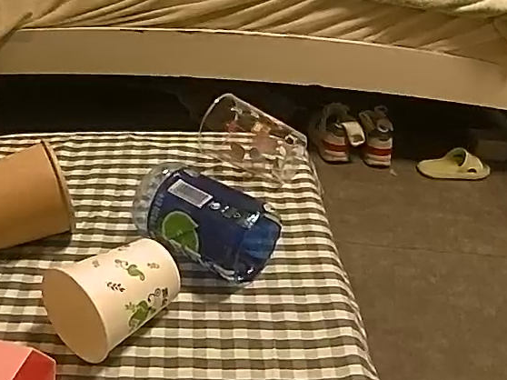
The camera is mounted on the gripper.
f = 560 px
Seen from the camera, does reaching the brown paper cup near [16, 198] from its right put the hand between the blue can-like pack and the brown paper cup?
Yes
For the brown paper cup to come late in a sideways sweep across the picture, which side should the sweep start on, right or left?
Right
